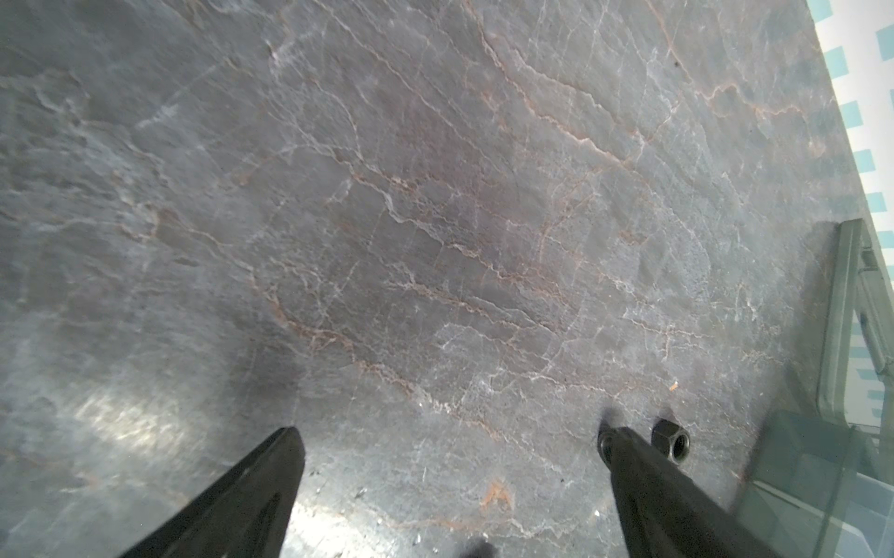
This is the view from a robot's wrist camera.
How far forward must the end effector still travel before its fingertips come level with the black nut near column 668, row 435? Give it in centimetres.

roughly 6.5 cm

Which way should the end effector shift to line up with the black nut near column 668, row 435, left or right?

right

